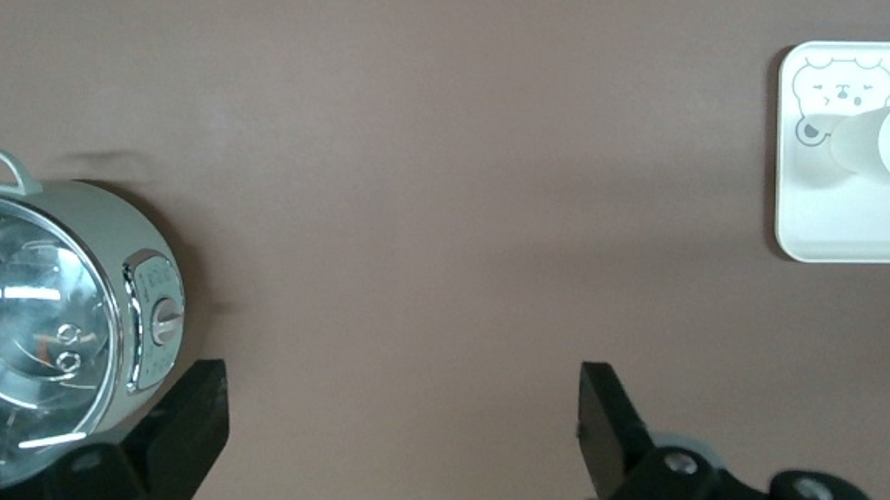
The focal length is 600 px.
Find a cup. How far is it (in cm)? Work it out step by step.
Position in the image: (884, 142)
Edge pixels: (879, 108), (879, 178)
Span in pixels = 178 - 108 = 70 px
Physical span: about 6.2 cm
Distance from the camera = focal length * physical span / span in pixels = 600 * 6.2 / 70 = 53.1 cm
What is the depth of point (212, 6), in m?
0.602
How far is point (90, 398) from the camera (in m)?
0.525
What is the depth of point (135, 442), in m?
0.117
